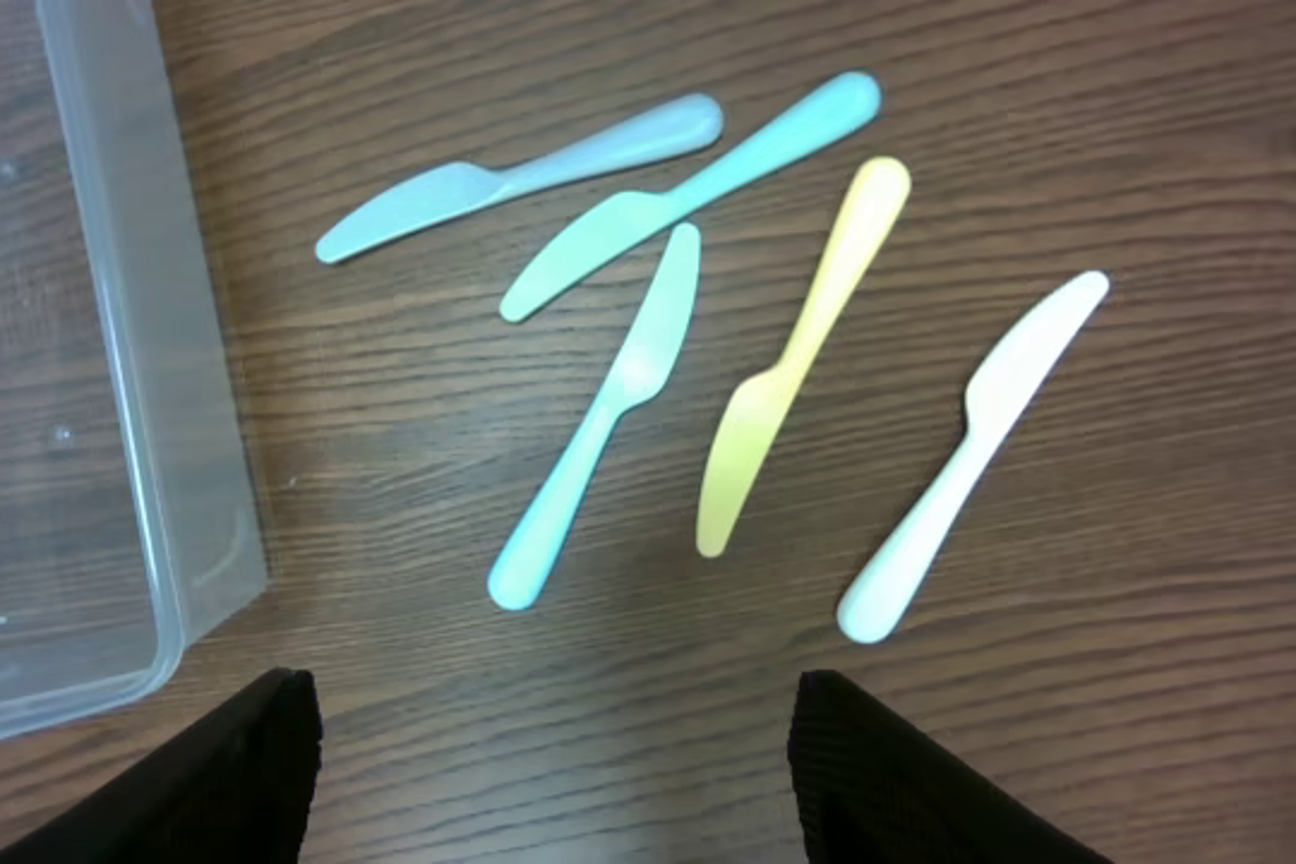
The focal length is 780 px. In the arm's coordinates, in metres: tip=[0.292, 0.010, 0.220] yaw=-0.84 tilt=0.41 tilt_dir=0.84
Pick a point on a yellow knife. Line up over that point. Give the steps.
Yellow knife: pixel (879, 188)
Going straight down, the gripper lands at: (569, 502)
Error right in the image ≈ 0.121 m
Error up in the image ≈ 0.126 m
Image right, in the arm's axes = (cos(yaw), sin(yaw)) = (cos(-0.84), sin(-0.84)) = (0.667, -0.745)
Image up, in the arm's axes = (-sin(yaw), cos(yaw)) = (0.745, 0.667)
Move = error right · image right + error up · image up = 0.121 · (0.667, -0.745) + 0.126 · (0.745, 0.667) = (0.175, -0.006) m
Target = tip + move = (0.292, 0.010) + (0.175, -0.006) = (0.467, 0.004) m
Length of the move = √(0.175² + (-0.006)²) = 0.175 m
Lined up before moving (within 0.02 m)? 0.175 ≥ 0.02, so no
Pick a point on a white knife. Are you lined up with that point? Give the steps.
White knife: pixel (1023, 356)
Going straight down, the gripper lands at: (569, 502)
Error right in the image ≈ 0.179 m
Error up in the image ≈ 0.060 m
Image right, in the arm's axes = (cos(yaw), sin(yaw)) = (cos(-0.84), sin(-0.84)) = (0.667, -0.745)
Image up, in the arm's axes = (-sin(yaw), cos(yaw)) = (0.745, 0.667)
Move = error right · image right + error up · image up = 0.179 · (0.667, -0.745) + 0.060 · (0.745, 0.667) = (0.164, -0.093) m
Target = tip + move = (0.292, 0.010) + (0.164, -0.093) = (0.456, -0.083) m
Length of the move = √(0.164² + (-0.093)²) = 0.189 m
Lined up (within 0.02 m)? 0.189 ≥ 0.02, so no
